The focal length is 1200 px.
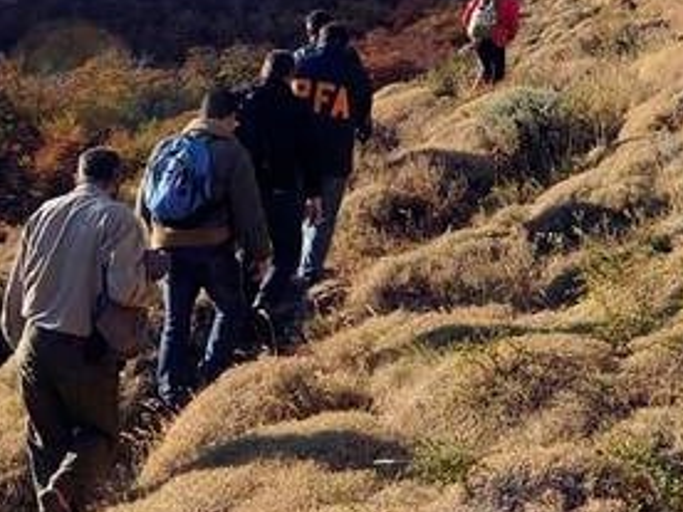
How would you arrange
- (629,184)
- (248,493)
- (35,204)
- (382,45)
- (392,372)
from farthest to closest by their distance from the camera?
(382,45) > (35,204) > (629,184) > (392,372) > (248,493)

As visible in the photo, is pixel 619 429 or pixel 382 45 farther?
pixel 382 45

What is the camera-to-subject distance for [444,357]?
19.0 feet

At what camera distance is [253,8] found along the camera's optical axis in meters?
35.6

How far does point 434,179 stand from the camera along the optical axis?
365 inches

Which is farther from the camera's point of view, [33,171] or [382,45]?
[382,45]

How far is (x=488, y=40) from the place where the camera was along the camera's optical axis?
1322 centimetres

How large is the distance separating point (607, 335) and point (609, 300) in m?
0.38

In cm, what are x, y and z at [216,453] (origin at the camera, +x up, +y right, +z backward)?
(-90, -57, -551)

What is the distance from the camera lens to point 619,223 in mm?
7397

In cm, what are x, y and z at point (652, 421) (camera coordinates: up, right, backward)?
(-64, 120, -464)

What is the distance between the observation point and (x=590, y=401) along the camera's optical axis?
4.93m

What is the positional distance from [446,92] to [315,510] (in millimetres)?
10054

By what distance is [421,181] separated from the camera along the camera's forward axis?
925 centimetres

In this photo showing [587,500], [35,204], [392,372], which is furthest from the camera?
[35,204]

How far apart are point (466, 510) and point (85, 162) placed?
262cm

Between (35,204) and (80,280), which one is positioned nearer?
(80,280)

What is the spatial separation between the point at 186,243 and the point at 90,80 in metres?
16.7

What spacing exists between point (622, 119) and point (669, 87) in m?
0.59

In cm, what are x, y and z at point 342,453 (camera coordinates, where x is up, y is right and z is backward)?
(-84, 1, -513)

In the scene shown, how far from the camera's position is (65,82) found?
22.5 meters

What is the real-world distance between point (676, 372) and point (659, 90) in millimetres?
5891

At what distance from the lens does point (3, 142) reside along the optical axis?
18665mm
